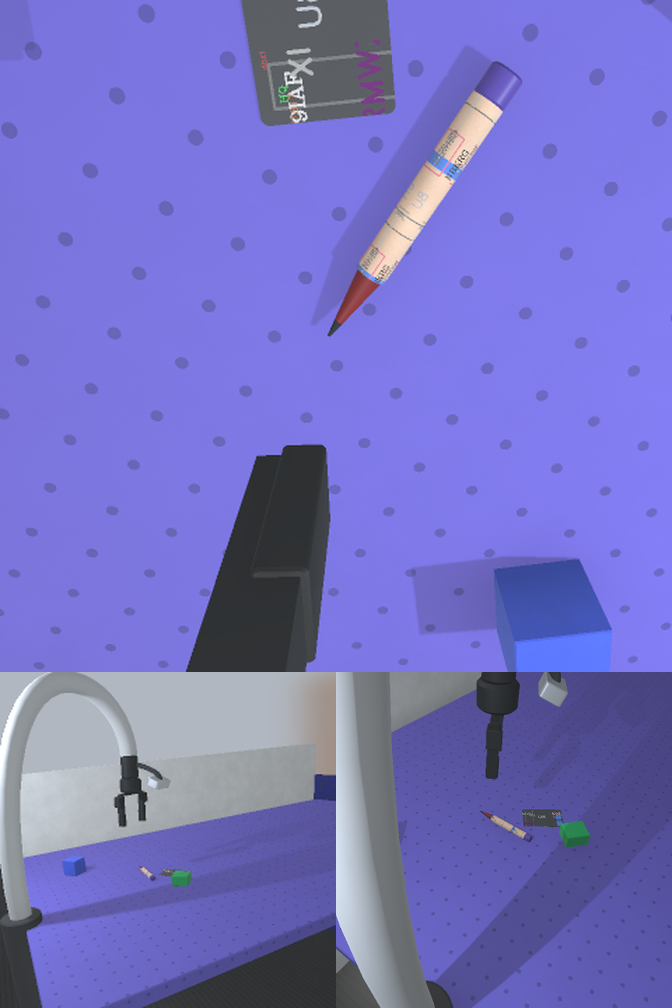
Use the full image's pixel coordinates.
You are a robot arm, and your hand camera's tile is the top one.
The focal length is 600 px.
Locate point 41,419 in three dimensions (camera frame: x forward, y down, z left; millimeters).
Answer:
(304, 40, 142)

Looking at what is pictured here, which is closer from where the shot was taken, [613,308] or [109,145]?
[109,145]

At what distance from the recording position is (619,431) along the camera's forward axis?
11.84 inches

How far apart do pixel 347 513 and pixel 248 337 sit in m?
0.113

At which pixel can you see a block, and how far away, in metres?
[550, 619], 0.302 metres

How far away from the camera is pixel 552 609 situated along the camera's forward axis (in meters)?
0.308

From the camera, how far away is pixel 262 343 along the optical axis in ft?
0.934

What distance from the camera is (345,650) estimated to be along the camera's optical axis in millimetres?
367

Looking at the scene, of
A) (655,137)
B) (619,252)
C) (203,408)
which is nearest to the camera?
(655,137)

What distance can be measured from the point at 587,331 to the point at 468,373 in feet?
0.195

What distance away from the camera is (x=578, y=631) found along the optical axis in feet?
0.962

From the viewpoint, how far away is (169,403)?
29.9cm

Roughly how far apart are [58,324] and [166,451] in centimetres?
8.0

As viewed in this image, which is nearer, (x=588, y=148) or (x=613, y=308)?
(x=588, y=148)

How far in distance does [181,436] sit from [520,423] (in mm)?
170

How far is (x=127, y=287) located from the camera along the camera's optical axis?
0.275 meters

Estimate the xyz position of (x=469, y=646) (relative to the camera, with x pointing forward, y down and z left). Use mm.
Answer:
(365, 190, -82)

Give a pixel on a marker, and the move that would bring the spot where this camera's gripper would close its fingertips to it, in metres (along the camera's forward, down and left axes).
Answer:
(430, 185), offset (0.117, -0.090, -0.001)

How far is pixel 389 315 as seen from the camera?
278 millimetres
